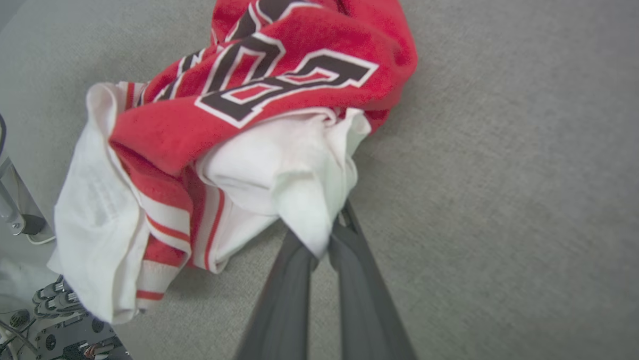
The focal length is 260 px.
[request] Tell me how far into the scene the surface at column 571, row 47 sits, measured from the camera.
[reply] 150 millimeters.
[request] Looking at this photo, what's the depth of the surface at column 192, row 188?
[reply] 140 millimeters.
[request] Estimate how far from the lens the surface at column 217, row 76 is.
[reply] 118 millimeters.
[request] Tell me the distance between the camera and the surface at column 108, row 289.
[reply] 123 millimeters.
[request] Find the distance between the surface at column 496, row 174 and the camera.
[reply] 138 millimeters.
